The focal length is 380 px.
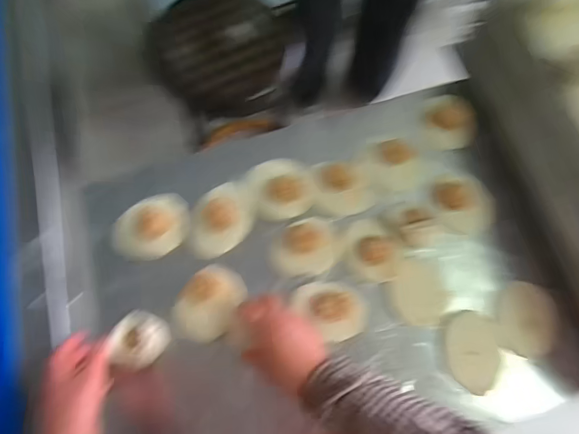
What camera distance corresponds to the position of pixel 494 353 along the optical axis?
49.6 centimetres

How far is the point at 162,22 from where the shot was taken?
0.87 m

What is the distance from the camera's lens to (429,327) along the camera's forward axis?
496 millimetres

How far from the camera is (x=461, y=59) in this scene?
62.1cm

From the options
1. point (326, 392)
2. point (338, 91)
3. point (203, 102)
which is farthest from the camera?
point (338, 91)

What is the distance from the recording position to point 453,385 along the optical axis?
0.48 m

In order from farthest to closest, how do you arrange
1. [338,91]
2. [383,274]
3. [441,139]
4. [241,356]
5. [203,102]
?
[338,91]
[203,102]
[441,139]
[383,274]
[241,356]

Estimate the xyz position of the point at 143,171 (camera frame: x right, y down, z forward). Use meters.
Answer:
(-0.236, -0.074, 0.612)

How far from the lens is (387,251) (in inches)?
20.74

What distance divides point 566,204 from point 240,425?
0.50 metres

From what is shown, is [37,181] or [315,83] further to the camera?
[315,83]

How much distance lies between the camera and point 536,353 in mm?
503

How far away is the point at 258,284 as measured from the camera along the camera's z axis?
0.53 metres

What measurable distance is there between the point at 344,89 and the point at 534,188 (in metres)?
1.04

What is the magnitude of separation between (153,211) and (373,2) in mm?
1112

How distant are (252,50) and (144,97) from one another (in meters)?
0.28

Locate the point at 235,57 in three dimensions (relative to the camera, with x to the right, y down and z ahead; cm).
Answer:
(-12.2, -36.1, 86.0)

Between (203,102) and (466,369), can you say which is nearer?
(466,369)

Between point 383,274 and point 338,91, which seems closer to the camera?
point 383,274

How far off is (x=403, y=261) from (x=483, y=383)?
0.589 ft

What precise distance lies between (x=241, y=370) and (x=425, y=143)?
1.427ft

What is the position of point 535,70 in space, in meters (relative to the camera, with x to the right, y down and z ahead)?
(0.324, -0.193, 0.499)

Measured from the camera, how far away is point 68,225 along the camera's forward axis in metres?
0.54
